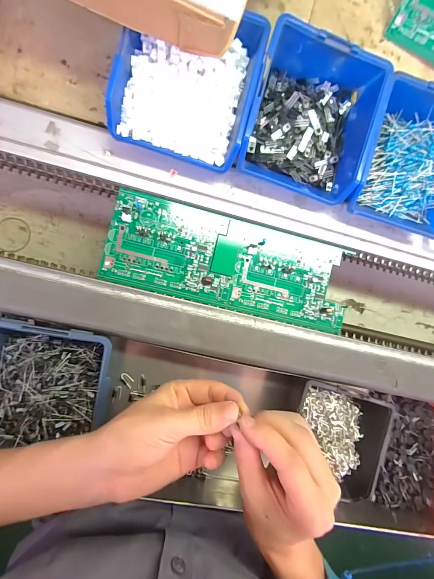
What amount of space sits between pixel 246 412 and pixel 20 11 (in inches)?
16.67

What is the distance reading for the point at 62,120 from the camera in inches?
11.36

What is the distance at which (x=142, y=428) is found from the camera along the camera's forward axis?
0.682ft

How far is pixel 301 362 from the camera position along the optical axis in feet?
1.038

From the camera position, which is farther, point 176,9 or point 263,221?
point 263,221

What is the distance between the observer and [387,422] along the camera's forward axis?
0.330 metres

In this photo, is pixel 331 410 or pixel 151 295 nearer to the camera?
pixel 151 295

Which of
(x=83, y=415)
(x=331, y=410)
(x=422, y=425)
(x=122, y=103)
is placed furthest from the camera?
(x=422, y=425)

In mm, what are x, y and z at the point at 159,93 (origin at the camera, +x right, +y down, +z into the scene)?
(-53, -179, 274)

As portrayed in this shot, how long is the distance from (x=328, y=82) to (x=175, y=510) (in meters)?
0.462

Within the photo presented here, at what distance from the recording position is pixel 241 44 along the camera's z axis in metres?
0.281

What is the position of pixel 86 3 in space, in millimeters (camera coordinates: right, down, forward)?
(-102, -222, 232)

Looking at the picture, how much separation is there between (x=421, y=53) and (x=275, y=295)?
32.8 cm

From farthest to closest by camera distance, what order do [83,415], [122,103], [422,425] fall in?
[422,425] → [83,415] → [122,103]

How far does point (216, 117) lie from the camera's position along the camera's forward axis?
0.937 feet

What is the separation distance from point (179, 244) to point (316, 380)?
206 mm

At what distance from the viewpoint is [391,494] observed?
0.377 meters

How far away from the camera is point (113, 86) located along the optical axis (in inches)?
9.80

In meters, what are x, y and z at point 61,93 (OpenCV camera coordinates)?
(-0.157, -0.198, 0.303)

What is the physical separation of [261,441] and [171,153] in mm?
256

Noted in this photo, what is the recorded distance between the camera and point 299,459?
0.198m

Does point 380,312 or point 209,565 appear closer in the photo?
point 209,565

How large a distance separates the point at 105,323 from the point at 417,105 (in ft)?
1.228
